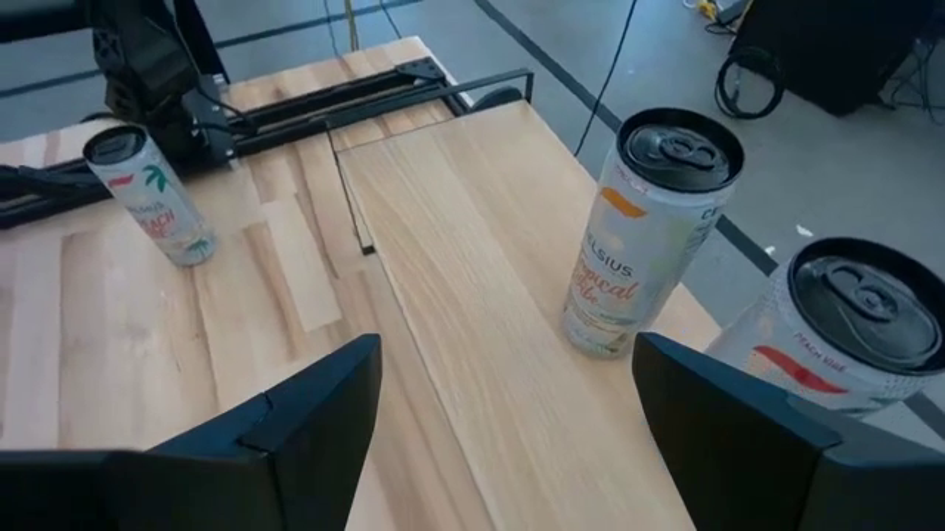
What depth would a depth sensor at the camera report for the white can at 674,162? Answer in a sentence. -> That's 20.6 centimetres.
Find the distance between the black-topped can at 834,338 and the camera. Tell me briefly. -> Roughly 15.2 centimetres from the viewpoint.
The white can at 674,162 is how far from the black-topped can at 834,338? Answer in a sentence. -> It's about 9.1 centimetres.
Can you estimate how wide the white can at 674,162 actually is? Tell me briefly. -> About 5.1 centimetres, judging by the image.
